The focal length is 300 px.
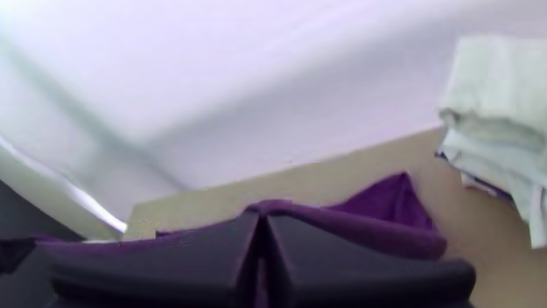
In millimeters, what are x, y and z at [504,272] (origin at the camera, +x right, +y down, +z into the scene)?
(274, 144, 257)

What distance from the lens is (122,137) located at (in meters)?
0.707

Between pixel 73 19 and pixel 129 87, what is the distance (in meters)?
0.192

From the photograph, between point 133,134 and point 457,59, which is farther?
point 133,134

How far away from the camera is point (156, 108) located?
1.991 ft

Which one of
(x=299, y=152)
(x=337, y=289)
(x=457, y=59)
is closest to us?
(x=337, y=289)

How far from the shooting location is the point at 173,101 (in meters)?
0.584

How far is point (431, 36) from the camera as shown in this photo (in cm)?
38.7

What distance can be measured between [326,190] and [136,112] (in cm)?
44.6

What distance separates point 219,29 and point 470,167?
16.19 inches

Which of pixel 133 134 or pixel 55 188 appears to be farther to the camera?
pixel 55 188

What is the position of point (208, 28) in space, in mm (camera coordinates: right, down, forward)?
(-103, -200, 444)

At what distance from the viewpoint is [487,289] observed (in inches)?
10.30

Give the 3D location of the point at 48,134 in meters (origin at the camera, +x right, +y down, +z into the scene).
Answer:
(-0.708, -0.053, 0.754)

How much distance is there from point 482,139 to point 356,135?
1.026 feet

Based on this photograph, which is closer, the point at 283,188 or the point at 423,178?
the point at 423,178

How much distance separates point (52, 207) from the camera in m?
1.245

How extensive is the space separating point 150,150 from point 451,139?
672 mm

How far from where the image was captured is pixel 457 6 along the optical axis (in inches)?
13.36

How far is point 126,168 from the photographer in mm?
822

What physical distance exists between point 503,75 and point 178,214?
0.712 meters

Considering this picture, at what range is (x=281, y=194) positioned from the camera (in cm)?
56.1

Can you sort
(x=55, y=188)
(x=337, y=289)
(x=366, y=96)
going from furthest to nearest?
(x=55, y=188) → (x=366, y=96) → (x=337, y=289)
